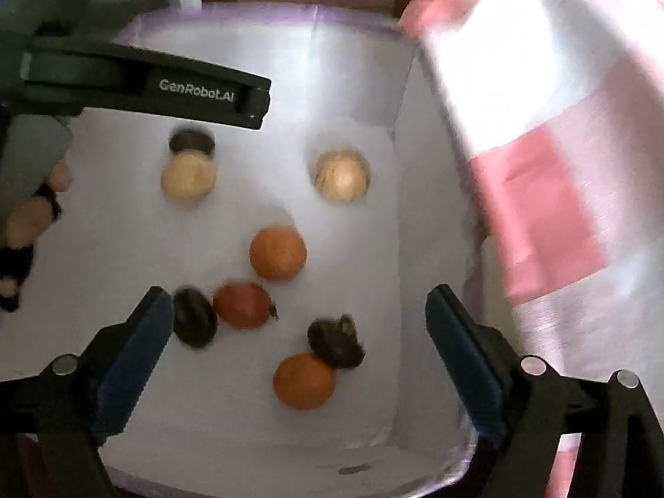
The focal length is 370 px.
To centre the red-and-white plastic bag at <611, 188> in the shot, which way should the camera pan, right or left?
Answer:
right
If the robot was trying to centre the red-and-white plastic bag at <611, 188>, did its aim overshoot to the left?
Answer:
yes
